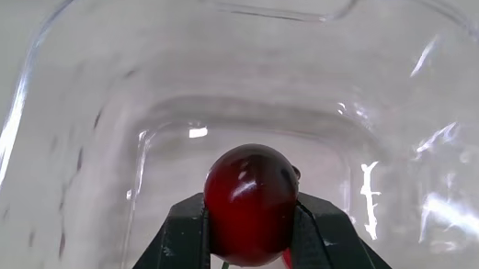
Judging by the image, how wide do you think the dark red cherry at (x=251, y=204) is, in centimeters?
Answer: 2.2 cm
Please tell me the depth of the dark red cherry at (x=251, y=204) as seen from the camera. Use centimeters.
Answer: 8.3 cm
